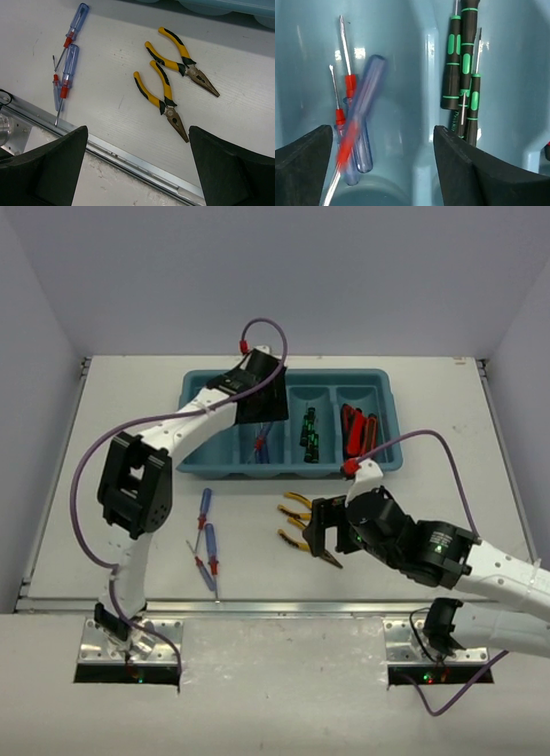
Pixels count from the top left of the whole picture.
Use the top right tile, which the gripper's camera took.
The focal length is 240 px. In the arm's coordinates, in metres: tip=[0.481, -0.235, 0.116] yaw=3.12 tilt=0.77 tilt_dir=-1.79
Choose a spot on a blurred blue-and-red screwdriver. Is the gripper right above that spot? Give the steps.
Blurred blue-and-red screwdriver: pixel (357, 118)
Going straight down, the gripper lands at: (368, 109)
Error right in the image ≈ -0.012 m
Error up in the image ≈ -0.008 m
Image right, in the arm's axes = (cos(yaw), sin(yaw)) = (cos(3.12), sin(3.12)) = (-1.000, 0.022)
Image up, in the arm's axes = (-sin(yaw), cos(yaw)) = (-0.022, -1.000)
Move = error right × image right + error up × image up = -0.012 × (-1.000, 0.022) + (-0.008) × (-0.022, -1.000) = (0.012, 0.008) m
New position = tip + move = (0.481, -0.235) + (0.012, 0.008) = (0.493, -0.227) m
Length of the move = √(0.012² + 0.008²) = 0.014 m
Lined up (within 0.02 m)? 0.014 < 0.02, so yes
